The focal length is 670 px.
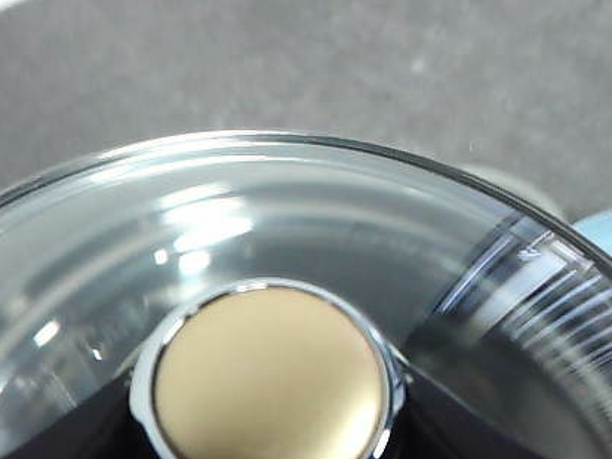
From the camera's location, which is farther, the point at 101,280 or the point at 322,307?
the point at 101,280

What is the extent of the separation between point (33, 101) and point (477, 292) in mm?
401

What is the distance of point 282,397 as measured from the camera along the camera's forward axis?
9.6 cm

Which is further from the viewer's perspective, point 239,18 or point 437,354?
point 239,18

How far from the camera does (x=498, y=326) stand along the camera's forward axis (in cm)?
16.6

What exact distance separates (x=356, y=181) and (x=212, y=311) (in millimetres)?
85

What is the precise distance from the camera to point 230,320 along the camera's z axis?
10.4 cm

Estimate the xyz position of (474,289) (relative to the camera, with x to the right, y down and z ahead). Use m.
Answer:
(0.042, 0.015, 0.169)

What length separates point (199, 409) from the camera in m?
0.095

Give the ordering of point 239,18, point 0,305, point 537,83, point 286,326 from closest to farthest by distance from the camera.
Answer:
point 286,326 → point 0,305 → point 537,83 → point 239,18

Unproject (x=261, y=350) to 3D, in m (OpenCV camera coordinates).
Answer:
(-0.007, 0.018, 0.100)

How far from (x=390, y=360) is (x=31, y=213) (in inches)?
4.32

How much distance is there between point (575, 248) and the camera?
0.554 feet

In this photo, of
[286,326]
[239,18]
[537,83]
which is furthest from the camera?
[239,18]

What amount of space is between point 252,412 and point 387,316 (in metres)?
0.084

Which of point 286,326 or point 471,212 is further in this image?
point 471,212

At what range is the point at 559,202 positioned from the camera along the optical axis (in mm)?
418

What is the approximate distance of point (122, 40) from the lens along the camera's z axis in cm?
51.5

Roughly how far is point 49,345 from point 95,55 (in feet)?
1.275

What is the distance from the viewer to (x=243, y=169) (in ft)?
0.600

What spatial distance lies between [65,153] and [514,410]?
1.194ft

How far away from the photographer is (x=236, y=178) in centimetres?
18.2

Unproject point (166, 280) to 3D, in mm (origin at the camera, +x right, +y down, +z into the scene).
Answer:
(-37, 13, 174)
